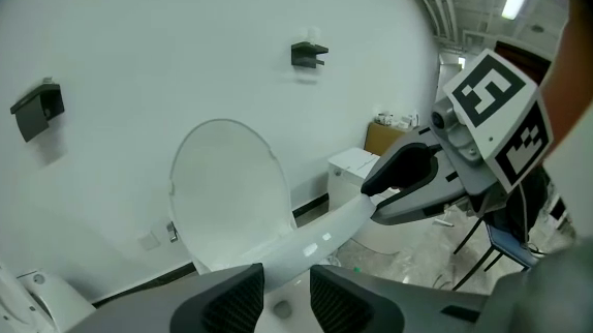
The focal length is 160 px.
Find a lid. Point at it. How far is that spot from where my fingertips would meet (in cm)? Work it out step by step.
Where the fingertips would meet: at (296, 259), depth: about 11.0 cm
Lid: at (231, 206), depth: about 43.2 cm
Forward = object depth - fingertip depth = 43.2 - 11.0 = 32.2 cm
Right of the fingertips: about -16.2 cm
Down from the fingertips: about 0.1 cm
Straight-line distance = sqrt(forward^2 + right^2 + down^2) = sqrt(32.2^2 + (-16.2)^2 + 0.1^2) = 36.0 cm
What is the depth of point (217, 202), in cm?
40.3
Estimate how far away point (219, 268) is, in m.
0.427
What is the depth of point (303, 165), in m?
1.012
